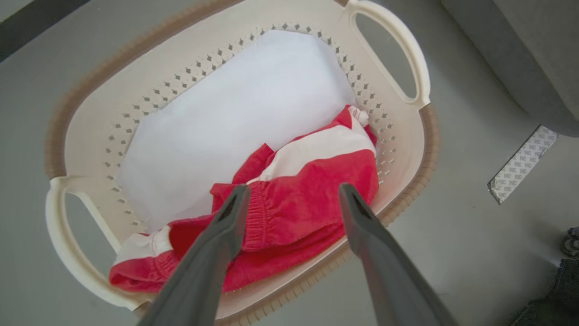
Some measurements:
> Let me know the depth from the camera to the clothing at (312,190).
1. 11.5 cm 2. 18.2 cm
2. 18.2 cm
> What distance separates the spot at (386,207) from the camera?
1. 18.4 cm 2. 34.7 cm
1. 18.4 cm
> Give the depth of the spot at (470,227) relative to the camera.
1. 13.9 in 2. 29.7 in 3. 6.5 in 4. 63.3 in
1. 13.9 in
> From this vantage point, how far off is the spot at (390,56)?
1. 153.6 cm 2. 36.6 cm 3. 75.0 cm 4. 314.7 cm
2. 36.6 cm
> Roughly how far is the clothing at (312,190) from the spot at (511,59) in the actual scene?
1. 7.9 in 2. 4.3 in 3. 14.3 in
3. 14.3 in
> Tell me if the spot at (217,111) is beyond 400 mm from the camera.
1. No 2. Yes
1. No
